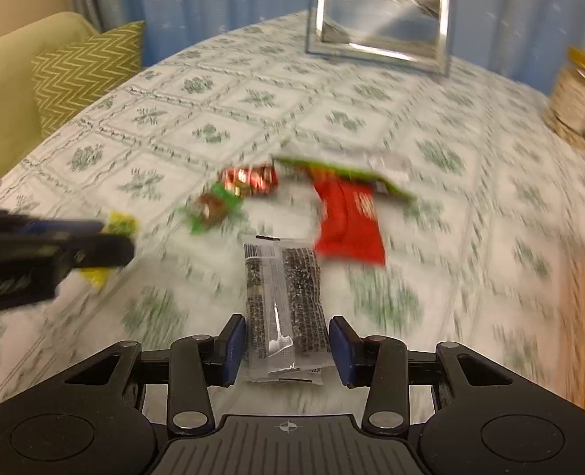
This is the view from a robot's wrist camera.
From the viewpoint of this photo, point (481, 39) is 0.516 m away.
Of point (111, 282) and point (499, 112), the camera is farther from point (499, 112).
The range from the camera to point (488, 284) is 0.197 m.
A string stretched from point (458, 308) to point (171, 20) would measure 1.172 m.
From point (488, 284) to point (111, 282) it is 0.248 m.
